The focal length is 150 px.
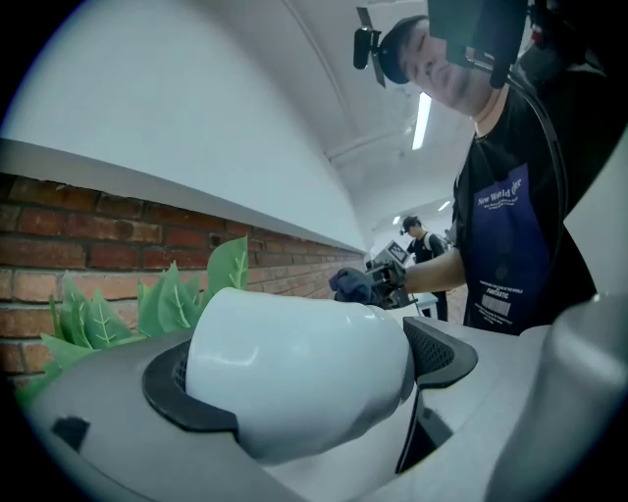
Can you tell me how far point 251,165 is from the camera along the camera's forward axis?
440mm

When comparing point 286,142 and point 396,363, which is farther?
point 286,142

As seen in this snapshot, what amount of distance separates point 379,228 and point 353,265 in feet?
6.49

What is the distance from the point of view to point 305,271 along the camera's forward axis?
0.88 metres

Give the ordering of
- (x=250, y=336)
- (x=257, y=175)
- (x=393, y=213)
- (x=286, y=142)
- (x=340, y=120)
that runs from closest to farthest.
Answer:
(x=250, y=336)
(x=257, y=175)
(x=286, y=142)
(x=340, y=120)
(x=393, y=213)

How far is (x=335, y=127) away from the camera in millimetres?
1822

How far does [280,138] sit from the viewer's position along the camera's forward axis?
2.342 ft

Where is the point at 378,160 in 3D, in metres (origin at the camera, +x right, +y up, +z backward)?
(1.192, 1.851, -2.660)

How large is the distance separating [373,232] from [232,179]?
3.75 m

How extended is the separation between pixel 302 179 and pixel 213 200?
0.65 m

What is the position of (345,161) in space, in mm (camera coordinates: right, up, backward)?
(485, 1671, -2514)

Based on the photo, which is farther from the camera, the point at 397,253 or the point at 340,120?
the point at 340,120

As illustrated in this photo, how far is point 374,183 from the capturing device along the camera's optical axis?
3342 mm

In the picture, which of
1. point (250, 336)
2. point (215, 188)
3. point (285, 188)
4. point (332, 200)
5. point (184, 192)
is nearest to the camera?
point (250, 336)

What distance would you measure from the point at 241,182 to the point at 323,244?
94.0 cm

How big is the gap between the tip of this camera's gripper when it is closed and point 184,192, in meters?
0.37

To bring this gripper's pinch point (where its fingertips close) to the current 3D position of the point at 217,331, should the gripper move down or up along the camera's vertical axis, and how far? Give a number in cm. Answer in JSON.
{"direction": "up", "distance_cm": 2.0}

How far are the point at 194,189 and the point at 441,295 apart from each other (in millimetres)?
1674

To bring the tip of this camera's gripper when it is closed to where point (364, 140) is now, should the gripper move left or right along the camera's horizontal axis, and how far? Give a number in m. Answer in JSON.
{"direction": "right", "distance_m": 0.622}

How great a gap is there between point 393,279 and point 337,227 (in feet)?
3.29

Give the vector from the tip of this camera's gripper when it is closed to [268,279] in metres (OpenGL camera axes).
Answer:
(-0.217, -0.066, -0.473)

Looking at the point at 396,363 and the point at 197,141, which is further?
the point at 197,141

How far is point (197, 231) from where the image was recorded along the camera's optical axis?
0.36 meters

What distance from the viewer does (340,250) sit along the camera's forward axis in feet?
5.77

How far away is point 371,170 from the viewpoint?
2.98 metres

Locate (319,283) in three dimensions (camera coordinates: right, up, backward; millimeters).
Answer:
(-2, -226, -999)

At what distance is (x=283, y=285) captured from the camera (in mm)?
657
